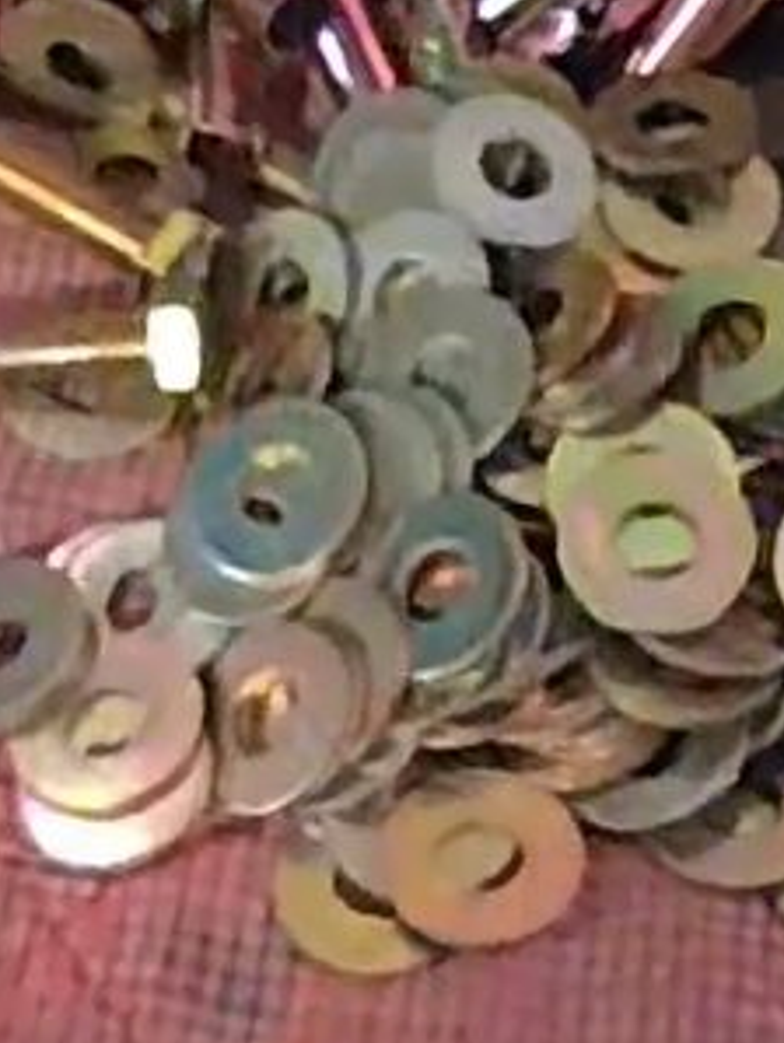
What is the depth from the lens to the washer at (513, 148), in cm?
30.2
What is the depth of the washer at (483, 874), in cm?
26.5
